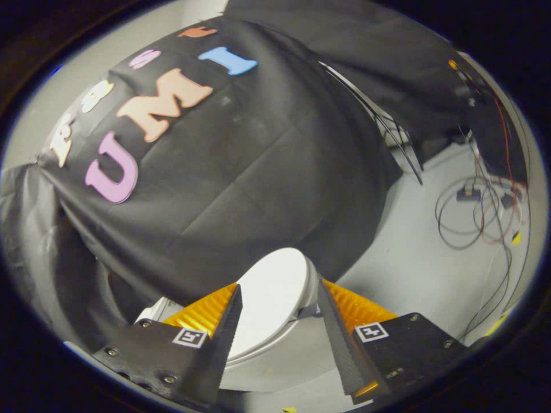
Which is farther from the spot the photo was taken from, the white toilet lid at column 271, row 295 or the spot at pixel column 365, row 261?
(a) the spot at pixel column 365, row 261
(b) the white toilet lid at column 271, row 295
(a)
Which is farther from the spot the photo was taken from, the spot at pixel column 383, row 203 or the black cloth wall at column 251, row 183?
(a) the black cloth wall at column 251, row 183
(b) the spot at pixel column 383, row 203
(b)
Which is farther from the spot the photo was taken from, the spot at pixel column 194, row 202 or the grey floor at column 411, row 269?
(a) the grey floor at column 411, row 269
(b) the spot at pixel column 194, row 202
(b)
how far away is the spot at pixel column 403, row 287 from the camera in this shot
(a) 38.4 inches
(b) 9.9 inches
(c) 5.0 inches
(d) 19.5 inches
(d)
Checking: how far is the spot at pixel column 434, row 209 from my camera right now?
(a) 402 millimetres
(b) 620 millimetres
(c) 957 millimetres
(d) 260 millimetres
(b)
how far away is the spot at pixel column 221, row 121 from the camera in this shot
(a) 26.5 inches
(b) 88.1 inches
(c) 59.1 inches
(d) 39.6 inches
(a)
